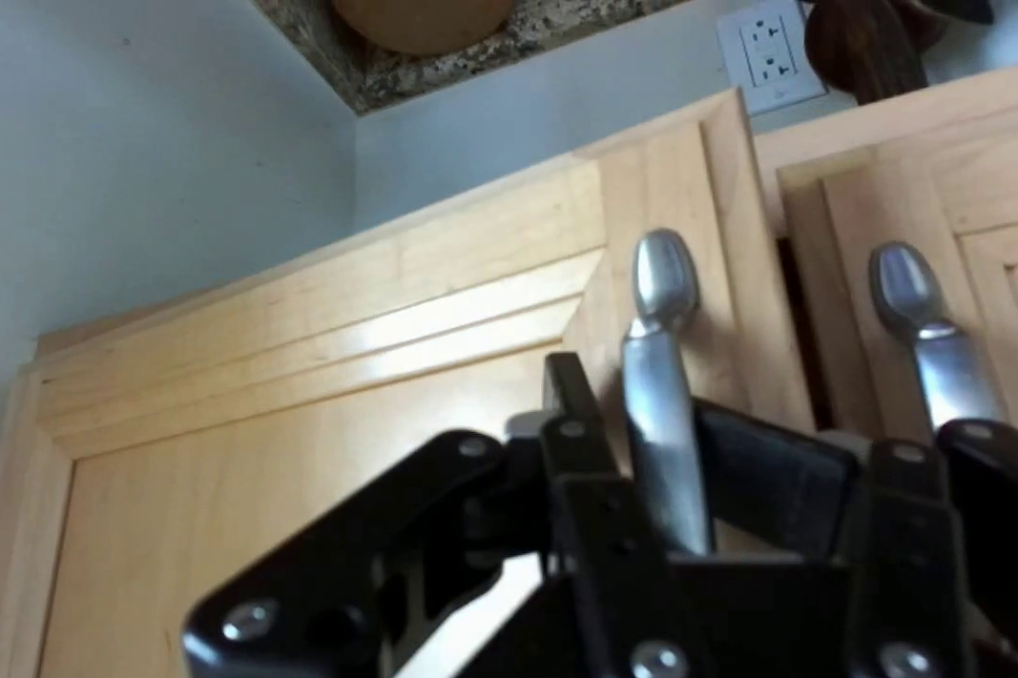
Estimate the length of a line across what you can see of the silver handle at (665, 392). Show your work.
Actual size ≈ 1.4 cm
Opposite edges: (623, 395), (690, 391)
Size in the image = √((690 − 623)² + (395 − 391)²) = 67 px
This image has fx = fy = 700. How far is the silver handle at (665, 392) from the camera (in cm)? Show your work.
Distance = focal length × actual size ÷ size in the image = 700 × 1.4 ÷ 67 = 14.6 cm
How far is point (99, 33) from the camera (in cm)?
46.5
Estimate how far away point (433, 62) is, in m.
0.74
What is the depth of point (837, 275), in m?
0.20
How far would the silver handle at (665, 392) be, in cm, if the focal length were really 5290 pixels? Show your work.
Distance = focal length × actual size ÷ size in the image = 5290 × 1.4 ÷ 67 = 110.5 cm
